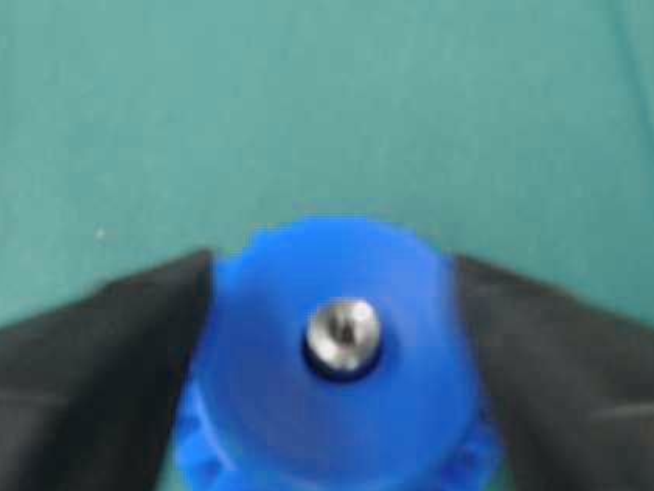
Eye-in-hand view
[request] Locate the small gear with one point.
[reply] column 331, row 387
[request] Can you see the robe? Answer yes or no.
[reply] No.
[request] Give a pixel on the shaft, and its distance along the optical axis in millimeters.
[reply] column 344, row 333, 166 millimetres
